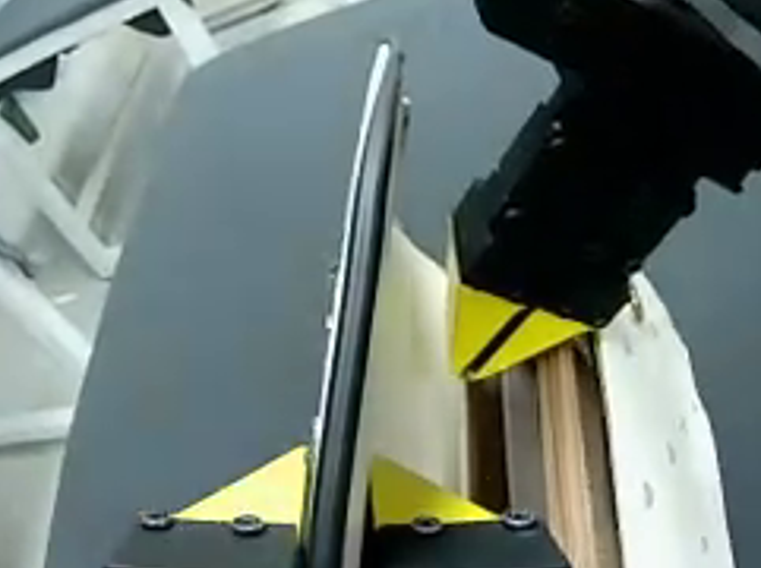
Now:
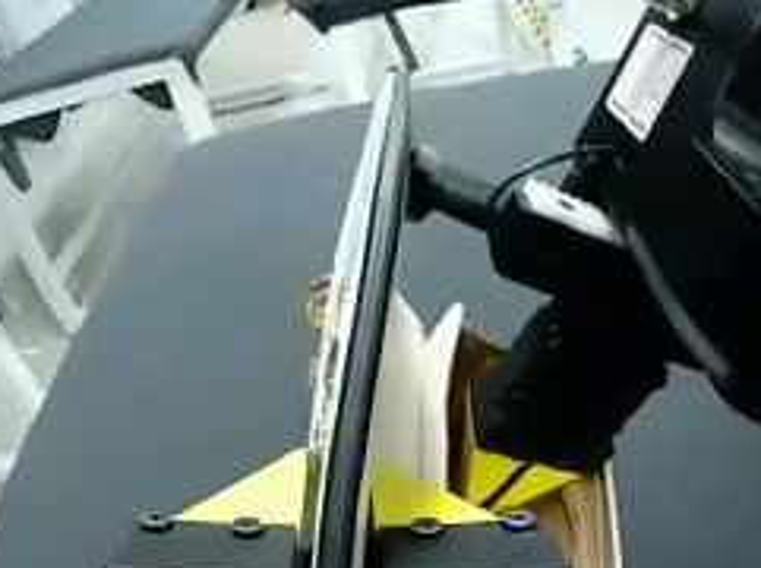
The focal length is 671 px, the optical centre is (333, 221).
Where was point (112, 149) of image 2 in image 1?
[116, 84]
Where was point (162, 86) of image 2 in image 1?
[155, 13]
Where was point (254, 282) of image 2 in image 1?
[280, 202]
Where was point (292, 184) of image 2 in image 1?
[303, 93]
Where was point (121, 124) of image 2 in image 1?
[121, 58]
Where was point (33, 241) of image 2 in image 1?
[51, 190]
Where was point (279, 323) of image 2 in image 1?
[313, 241]
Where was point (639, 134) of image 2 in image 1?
moved
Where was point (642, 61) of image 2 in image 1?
moved
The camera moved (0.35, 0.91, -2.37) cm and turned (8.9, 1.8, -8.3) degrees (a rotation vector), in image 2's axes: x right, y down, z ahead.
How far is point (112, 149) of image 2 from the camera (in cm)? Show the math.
Same point in image 1: (116, 84)
Lens distortion: too large to triangulate
Depth ≈ 312.8 cm
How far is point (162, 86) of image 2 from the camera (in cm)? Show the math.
Same point in image 1: (155, 13)
Lens distortion: too large to triangulate
Depth ≈ 147.4 cm
